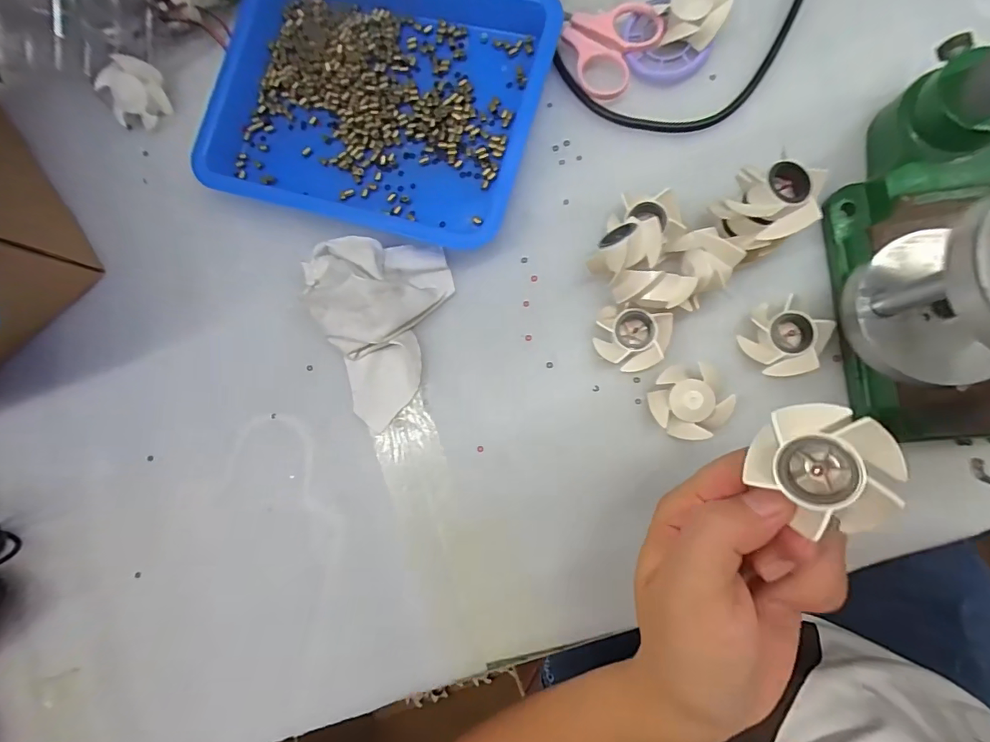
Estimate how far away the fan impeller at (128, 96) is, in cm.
32.8
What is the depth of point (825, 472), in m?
0.15
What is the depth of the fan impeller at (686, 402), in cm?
26.6
